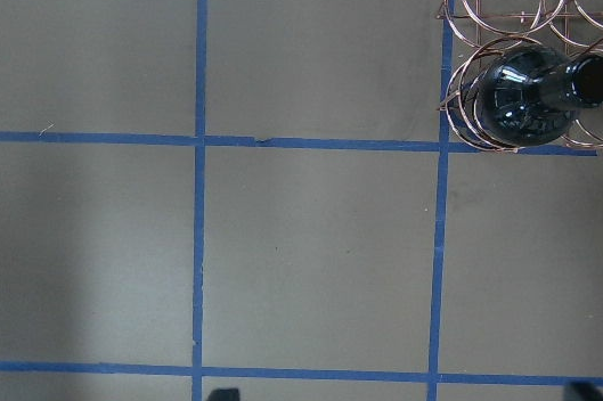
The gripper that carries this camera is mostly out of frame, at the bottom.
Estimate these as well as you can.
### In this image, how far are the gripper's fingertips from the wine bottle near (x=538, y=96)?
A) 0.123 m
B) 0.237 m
B) 0.237 m

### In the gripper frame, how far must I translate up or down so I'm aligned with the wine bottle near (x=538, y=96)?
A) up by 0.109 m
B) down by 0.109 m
A) up by 0.109 m

